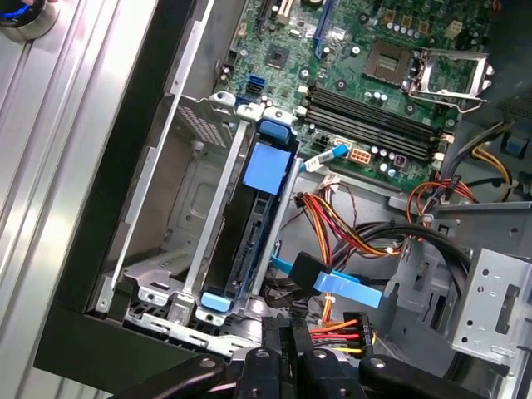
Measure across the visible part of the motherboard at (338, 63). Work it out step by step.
True span ~ 23.6 cm
Edge pixels: (236, 32), (463, 102)
Span in the image = sqrt((463 - 236)**2 + (102 - 32)**2) = 238 px
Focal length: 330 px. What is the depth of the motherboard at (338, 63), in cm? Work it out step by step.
Distance from the camera = focal length * true span / span in the image = 330 * 23.6 / 238 = 32.7 cm
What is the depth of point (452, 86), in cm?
33.5
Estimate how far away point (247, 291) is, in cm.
19.9
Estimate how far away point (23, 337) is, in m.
0.186
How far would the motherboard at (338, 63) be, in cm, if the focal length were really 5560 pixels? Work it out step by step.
Distance from the camera = focal length * true span / span in the image = 5560 * 23.6 / 238 = 551.3 cm
